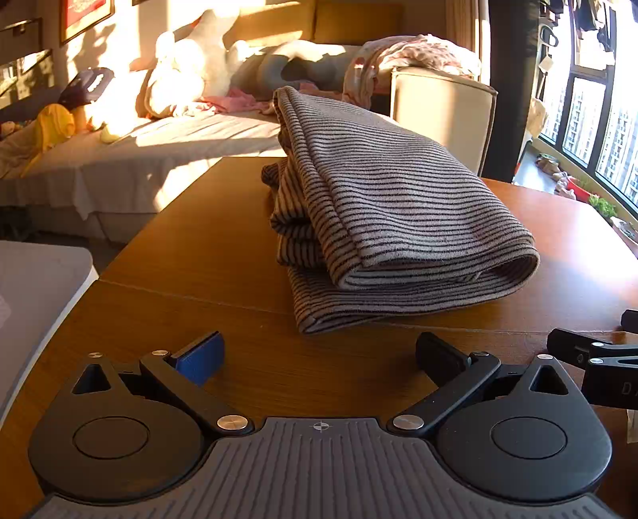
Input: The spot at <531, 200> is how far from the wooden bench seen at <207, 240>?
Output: Roughly 38.4 centimetres.
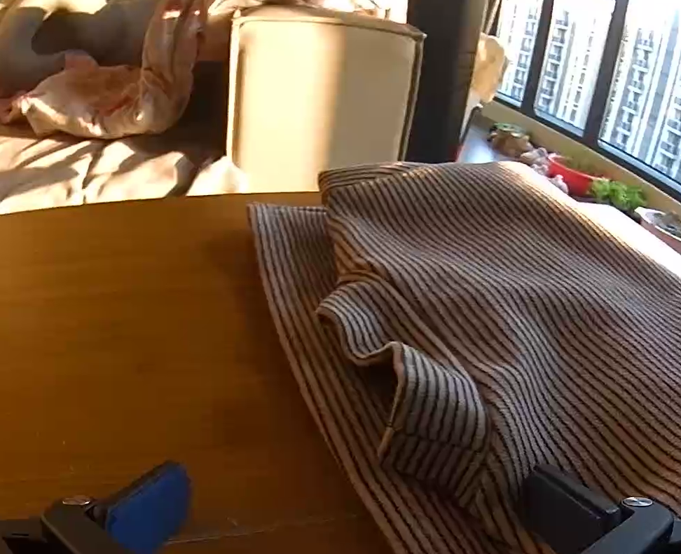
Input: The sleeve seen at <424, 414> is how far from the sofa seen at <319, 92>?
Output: Roughly 56.1 centimetres.
